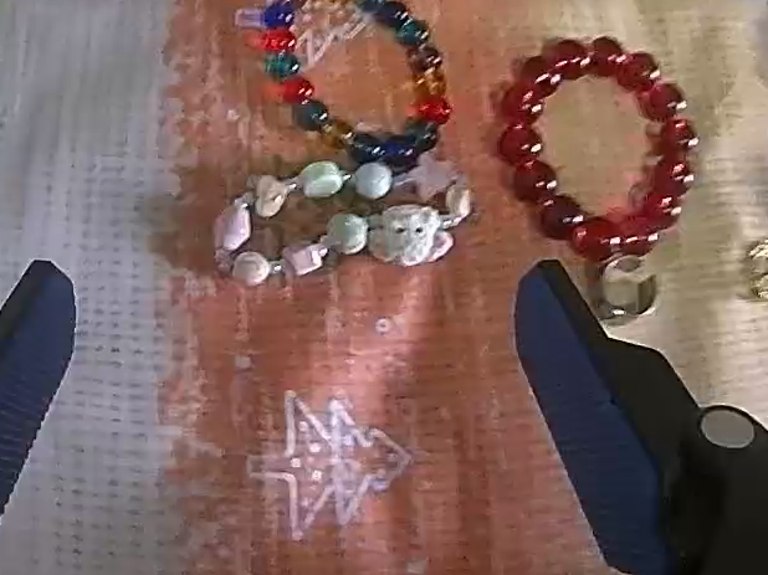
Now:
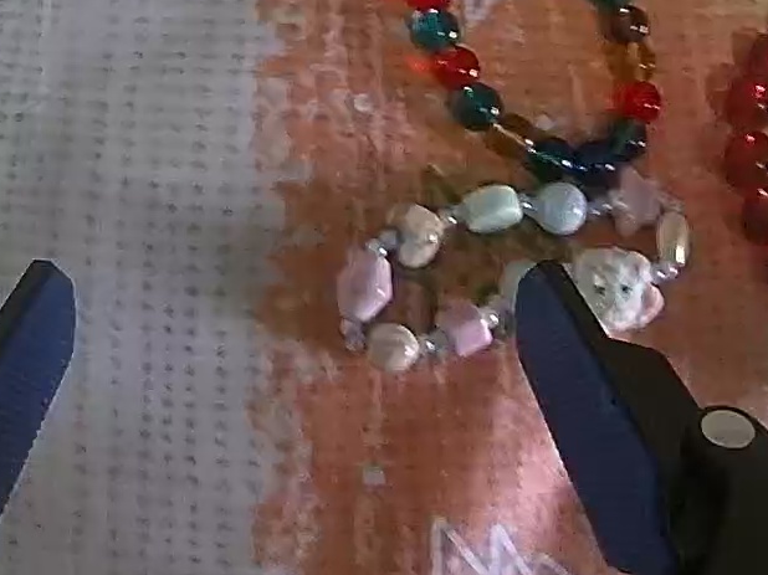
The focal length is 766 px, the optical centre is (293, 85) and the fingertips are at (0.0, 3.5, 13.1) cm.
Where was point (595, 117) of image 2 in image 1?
[401, 121]
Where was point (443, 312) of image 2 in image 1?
[287, 247]
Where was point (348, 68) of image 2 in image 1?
[223, 92]
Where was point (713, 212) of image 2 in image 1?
[497, 184]
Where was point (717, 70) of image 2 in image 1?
[499, 86]
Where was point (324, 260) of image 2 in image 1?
[206, 215]
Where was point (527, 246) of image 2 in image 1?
[349, 206]
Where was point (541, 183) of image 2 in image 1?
[358, 164]
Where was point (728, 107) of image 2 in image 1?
[504, 110]
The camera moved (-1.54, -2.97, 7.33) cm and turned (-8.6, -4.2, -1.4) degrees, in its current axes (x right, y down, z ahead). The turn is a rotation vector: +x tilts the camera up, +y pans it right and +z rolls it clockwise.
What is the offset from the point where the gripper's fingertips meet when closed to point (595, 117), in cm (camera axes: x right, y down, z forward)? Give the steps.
Same point in image 1: (401, 121)
Lens distortion: too large to triangulate
Estimated depth ≈ 15.4 cm
Right of the camera ≈ 6.4 cm
Down from the camera ≈ 0.7 cm
From the fingertips = (right, down, depth) - fingertips = (6.4, 0.7, 15.4) - (0.0, 3.5, 13.1) = (6.4, -2.8, 2.3) cm
Between the fingers? no
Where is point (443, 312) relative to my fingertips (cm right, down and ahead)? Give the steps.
Same point in image 1: (287, 247)
Lens distortion: small
Corrected for the turn = (287, 247) rotated by (8.6, 4.2, 1.4) degrees = (340, 130)
Shift in y = 130 - 312 = -182 px
Pixels from centre = 130 - 85 = 45 px
Depth = (focal length * move down - pixels from centre * move ahead) / shift = (766 * (-2.97) - 45 * 7.33) / (-182) = (-2275.02 - 329.85) / (-182) = -2604.87 / (-182) = 14.3 cm
Right of the camera ≈ 2.9 cm
Down from the camera ≈ 4.4 cm
From the fingertips = (right, down, depth) - fingertips = (2.9, 4.4, 14.3) - (0.0, 3.5, 13.1) = (2.9, 0.9, 1.2) cm
Between the fingers? maybe
